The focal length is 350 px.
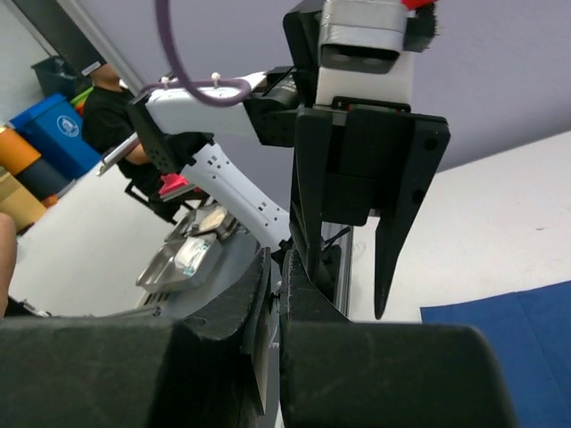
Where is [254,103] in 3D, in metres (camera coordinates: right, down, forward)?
(-0.037, -0.105, 0.339)

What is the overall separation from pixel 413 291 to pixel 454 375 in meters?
0.567

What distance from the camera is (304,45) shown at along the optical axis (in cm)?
27.0

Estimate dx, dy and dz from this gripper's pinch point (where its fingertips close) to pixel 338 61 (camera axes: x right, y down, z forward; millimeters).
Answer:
(31, -103, 47)

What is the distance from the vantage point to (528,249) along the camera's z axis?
50.8cm

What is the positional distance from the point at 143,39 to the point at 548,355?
0.825 meters

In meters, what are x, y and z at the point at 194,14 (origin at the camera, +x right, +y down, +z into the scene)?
(-0.181, -0.368, 0.645)

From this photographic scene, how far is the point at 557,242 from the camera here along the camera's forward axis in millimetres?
493

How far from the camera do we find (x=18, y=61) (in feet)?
7.398

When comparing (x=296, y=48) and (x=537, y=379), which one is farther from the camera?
(x=537, y=379)

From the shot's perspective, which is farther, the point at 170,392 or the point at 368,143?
the point at 368,143

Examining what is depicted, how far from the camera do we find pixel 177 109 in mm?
427

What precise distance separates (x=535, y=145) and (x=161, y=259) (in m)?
0.920

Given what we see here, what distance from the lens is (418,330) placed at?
3.3cm

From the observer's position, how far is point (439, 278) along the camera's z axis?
21.65 inches

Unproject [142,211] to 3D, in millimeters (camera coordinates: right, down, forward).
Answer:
(-861, -5, 2004)

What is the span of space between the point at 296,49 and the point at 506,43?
51.9 cm

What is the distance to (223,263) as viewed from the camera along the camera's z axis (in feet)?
2.932

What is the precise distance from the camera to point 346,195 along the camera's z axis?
25.5 cm

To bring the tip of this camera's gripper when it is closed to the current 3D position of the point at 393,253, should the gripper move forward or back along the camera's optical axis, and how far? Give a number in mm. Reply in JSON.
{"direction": "forward", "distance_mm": 71}

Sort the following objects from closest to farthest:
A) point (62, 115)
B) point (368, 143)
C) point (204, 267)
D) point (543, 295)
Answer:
point (368, 143) → point (543, 295) → point (204, 267) → point (62, 115)

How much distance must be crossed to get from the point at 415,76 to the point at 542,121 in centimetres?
26.6

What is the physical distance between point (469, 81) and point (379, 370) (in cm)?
75.3

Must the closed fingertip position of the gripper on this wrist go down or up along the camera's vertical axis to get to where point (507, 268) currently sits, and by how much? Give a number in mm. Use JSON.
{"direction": "down", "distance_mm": 63}

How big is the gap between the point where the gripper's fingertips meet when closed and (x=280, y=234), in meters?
0.416

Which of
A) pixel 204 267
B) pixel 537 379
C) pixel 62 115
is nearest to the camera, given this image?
pixel 537 379

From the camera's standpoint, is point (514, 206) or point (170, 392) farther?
point (514, 206)
